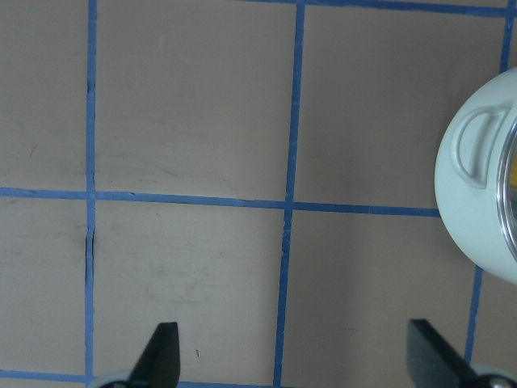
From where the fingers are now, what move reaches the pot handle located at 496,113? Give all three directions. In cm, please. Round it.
Right 20 cm, up 11 cm, forward 19 cm
